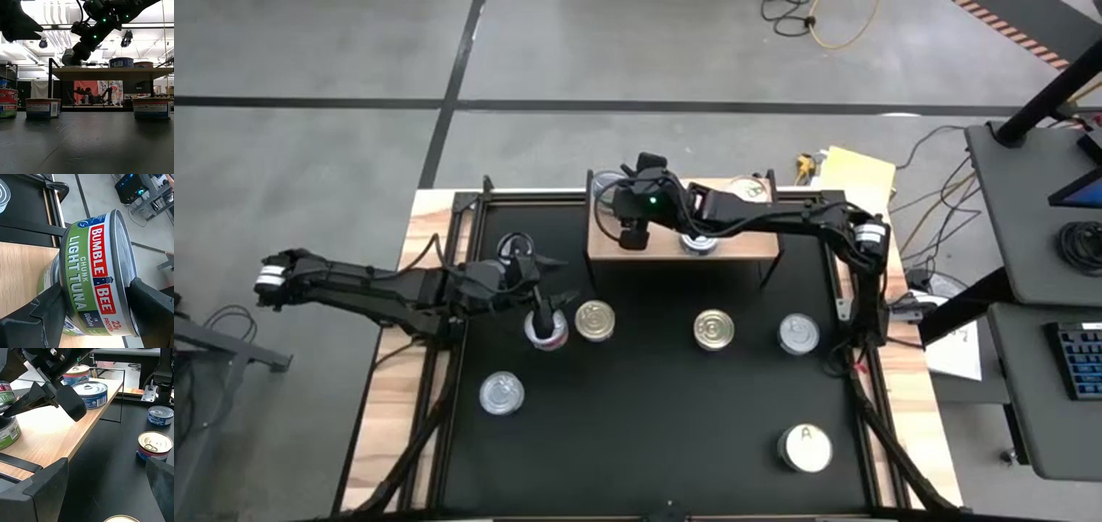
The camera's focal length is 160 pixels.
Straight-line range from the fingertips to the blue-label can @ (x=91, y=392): 9.5 inches.
